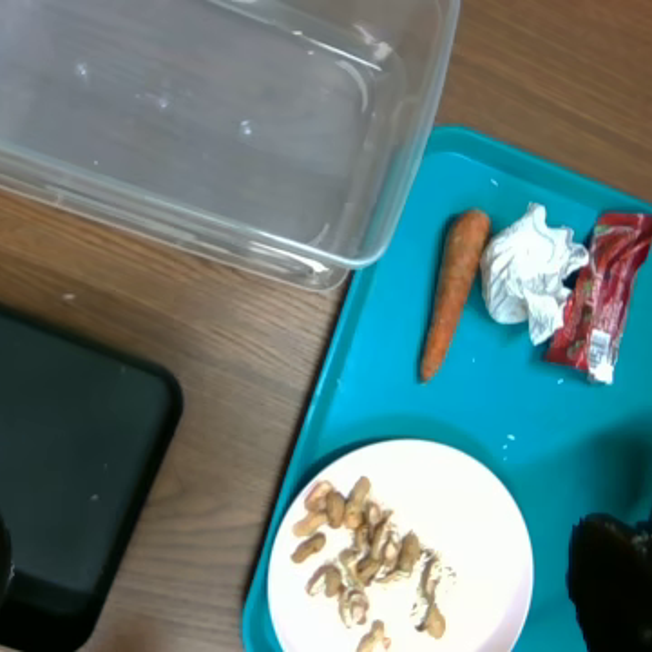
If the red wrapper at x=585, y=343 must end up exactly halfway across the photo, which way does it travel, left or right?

left

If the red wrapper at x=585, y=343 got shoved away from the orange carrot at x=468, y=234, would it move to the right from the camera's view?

yes

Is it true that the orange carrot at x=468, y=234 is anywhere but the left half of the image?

yes

